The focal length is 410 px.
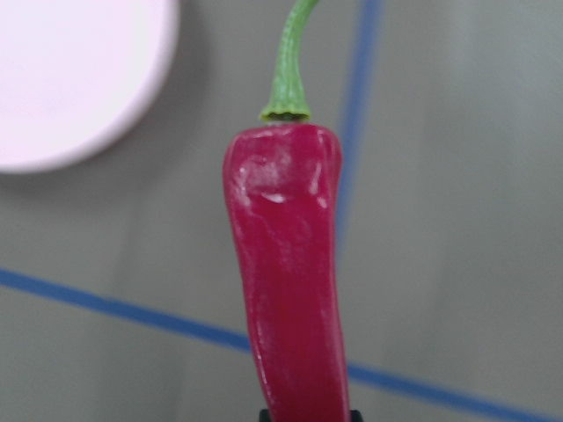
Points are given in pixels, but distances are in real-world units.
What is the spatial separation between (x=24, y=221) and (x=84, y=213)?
0.039 m

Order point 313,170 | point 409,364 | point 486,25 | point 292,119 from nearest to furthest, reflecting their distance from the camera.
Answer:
point 313,170
point 292,119
point 409,364
point 486,25

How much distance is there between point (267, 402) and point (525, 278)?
0.670 ft

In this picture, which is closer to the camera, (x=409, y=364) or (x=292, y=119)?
(x=292, y=119)

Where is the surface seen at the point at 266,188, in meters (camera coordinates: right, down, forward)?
(-0.005, -0.008, 0.130)

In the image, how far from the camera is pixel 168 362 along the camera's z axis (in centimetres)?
25.5

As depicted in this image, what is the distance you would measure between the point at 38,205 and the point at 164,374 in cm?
13.6

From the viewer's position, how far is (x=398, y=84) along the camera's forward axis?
271 mm

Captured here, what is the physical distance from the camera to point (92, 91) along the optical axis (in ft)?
0.853

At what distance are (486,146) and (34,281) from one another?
305 mm

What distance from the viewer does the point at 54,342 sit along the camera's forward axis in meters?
0.256

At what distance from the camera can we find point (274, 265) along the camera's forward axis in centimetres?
13.1

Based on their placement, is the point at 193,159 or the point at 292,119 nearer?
the point at 292,119

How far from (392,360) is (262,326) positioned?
0.503ft

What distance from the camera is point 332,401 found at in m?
0.135

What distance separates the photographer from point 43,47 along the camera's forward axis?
26.8 centimetres

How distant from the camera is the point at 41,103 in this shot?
10.38 inches

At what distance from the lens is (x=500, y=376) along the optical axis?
25.5cm

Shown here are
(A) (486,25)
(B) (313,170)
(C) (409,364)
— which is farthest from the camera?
(A) (486,25)

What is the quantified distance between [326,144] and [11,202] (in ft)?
0.760

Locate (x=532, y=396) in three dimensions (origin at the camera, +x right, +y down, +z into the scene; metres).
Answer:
(0.157, 0.116, 0.254)

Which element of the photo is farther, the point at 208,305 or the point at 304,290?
the point at 208,305

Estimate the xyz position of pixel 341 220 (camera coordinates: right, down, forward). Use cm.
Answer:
(3.9, 0.5, 26.3)
